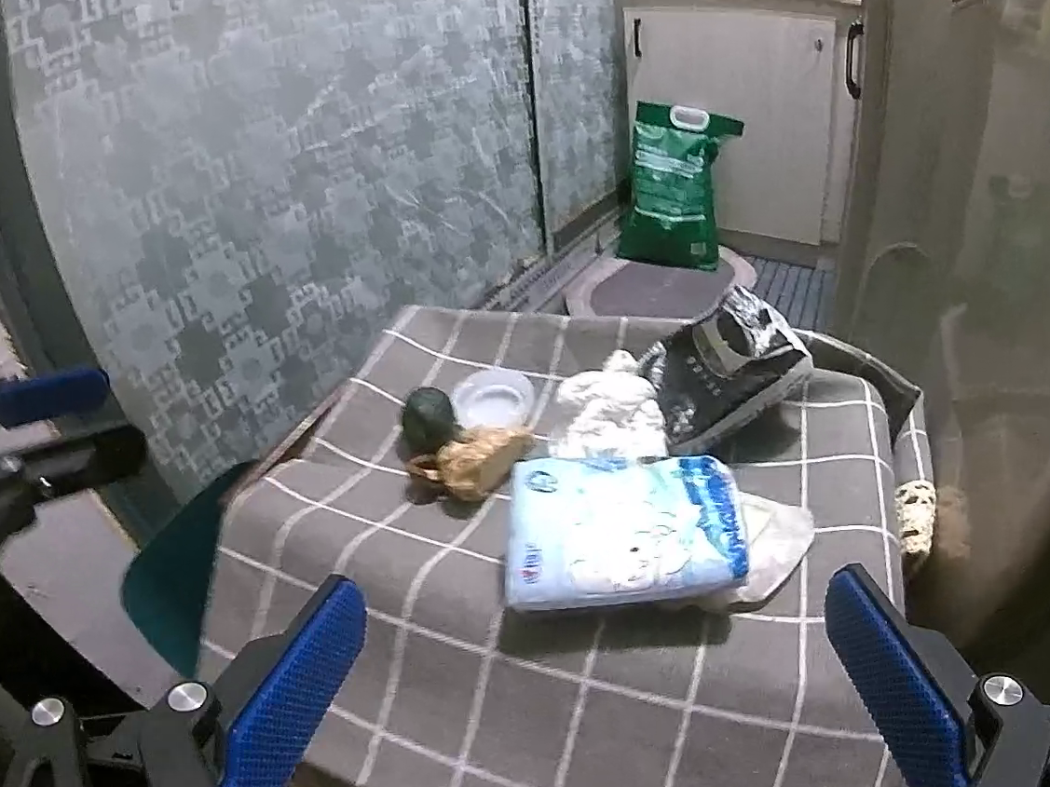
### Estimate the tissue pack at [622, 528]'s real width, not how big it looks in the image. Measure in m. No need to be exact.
0.07 m.

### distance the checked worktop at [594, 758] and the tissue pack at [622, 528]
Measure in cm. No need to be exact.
7 cm.

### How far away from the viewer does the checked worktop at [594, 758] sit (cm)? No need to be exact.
15 cm.

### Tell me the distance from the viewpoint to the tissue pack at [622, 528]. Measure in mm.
176 mm.

